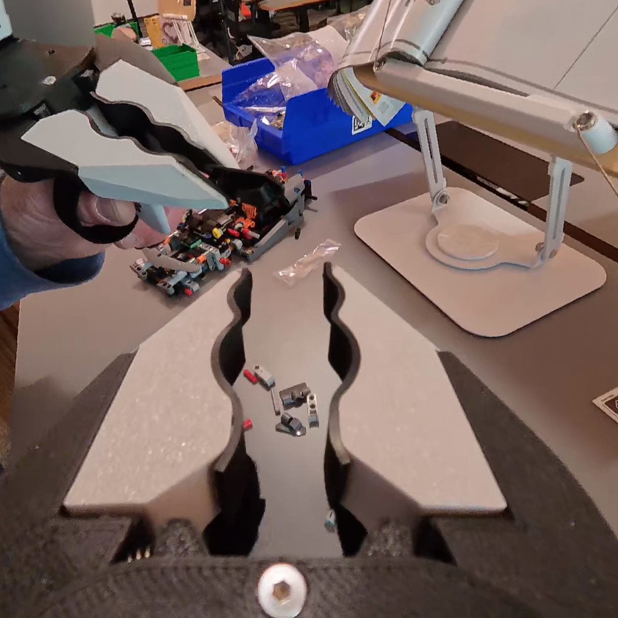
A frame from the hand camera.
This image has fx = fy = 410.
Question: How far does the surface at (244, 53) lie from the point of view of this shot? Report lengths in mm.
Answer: ~4012 millimeters

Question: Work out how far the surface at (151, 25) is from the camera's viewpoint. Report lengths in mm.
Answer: ~2242 millimeters

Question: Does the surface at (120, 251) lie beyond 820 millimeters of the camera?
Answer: no

